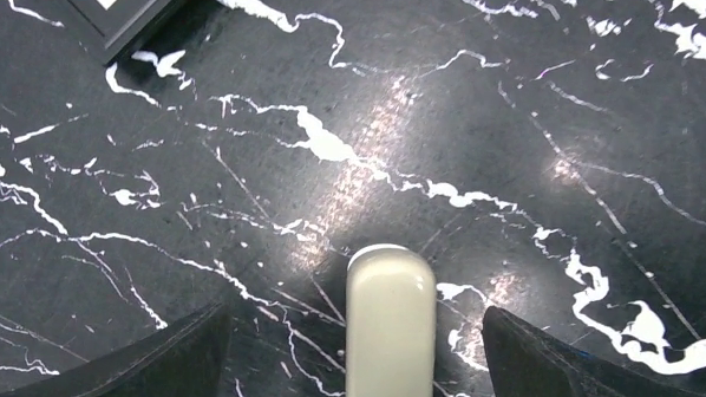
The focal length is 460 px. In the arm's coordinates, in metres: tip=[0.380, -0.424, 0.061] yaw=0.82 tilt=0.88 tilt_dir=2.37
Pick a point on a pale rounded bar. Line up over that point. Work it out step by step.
Pale rounded bar: at (390, 375)
Going straight down, the gripper lands at: (356, 316)
Gap right in the image ≈ 0.011 m
Gap up in the image ≈ -0.017 m
Image right, in the arm's axes = (cos(yaw), sin(yaw)) = (cos(0.82), sin(0.82)) = (0.682, 0.731)
Image up, in the arm's axes = (-sin(yaw), cos(yaw)) = (-0.731, 0.682)
Move = gap right × image right + gap up × image up = 0.011 × (0.682, 0.731) + (-0.017) × (-0.731, 0.682) = (0.020, -0.004) m
New position = tip + move = (0.380, -0.424) + (0.020, -0.004) = (0.400, -0.428) m
Distance to move = √(0.020² + (-0.004)²) = 0.02040 m
Already lined up (within 0.02 m)? 0.02040 ≥ 0.02, so no
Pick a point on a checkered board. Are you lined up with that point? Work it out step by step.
Checkered board: at (99, 14)
Going straight down, the gripper lands at: (356, 316)
Gap right in the image ≈ -0.093 m
Gap up in the image ≈ 0.107 m
Image right, in the arm's axes = (cos(yaw), sin(yaw)) = (cos(0.82), sin(0.82)) = (0.682, 0.731)
Image up, in the arm's axes = (-sin(yaw), cos(yaw)) = (-0.731, 0.682)
Move = gap right × image right + gap up × image up = -0.093 × (0.682, 0.731) + 0.107 × (-0.731, 0.682) = (-0.142, 0.005) m
New position = tip + move = (0.380, -0.424) + (-0.142, 0.005) = (0.238, -0.419) m
Distance to move = √((-0.142)² + 0.005²) = 0.142 m
Lined up (within 0.02 m)? 0.142 ≥ 0.02, so no
